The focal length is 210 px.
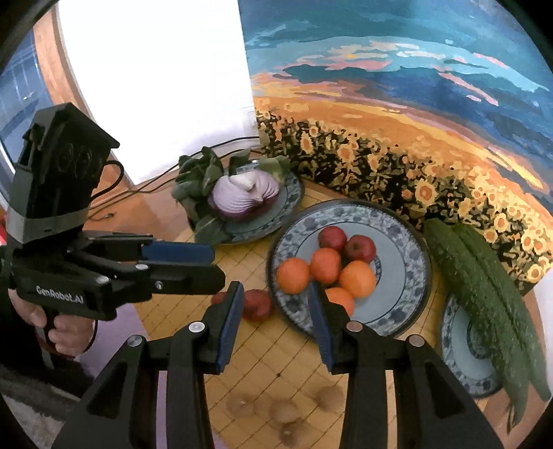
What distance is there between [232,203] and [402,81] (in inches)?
9.10

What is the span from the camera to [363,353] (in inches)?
2.43

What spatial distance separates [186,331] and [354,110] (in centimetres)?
25.1

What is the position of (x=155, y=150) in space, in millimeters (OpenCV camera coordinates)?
(-278, -185, 404)

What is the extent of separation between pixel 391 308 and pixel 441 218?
12.4 cm

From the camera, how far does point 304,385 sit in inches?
6.04

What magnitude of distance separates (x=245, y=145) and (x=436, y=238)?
0.376 metres

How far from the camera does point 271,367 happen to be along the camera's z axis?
0.169 meters

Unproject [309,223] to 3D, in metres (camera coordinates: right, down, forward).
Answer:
(0.039, -0.010, 0.254)

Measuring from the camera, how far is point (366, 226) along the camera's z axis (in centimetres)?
24.1

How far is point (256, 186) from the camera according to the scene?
0.262 metres

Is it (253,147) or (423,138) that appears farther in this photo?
(253,147)

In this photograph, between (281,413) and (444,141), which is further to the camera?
(444,141)

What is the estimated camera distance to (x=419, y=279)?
0.179 m

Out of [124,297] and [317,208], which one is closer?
[124,297]

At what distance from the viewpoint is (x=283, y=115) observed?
0.907 feet

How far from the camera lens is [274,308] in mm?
206
